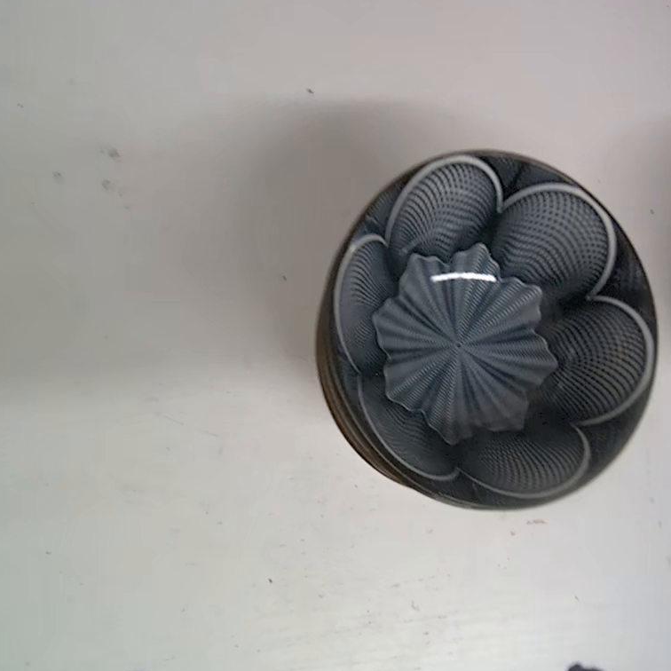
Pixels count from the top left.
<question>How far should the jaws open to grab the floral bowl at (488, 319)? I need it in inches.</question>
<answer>Roughly 4.5 inches.</answer>
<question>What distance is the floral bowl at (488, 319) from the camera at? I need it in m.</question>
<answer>Roughly 0.243 meters.</answer>
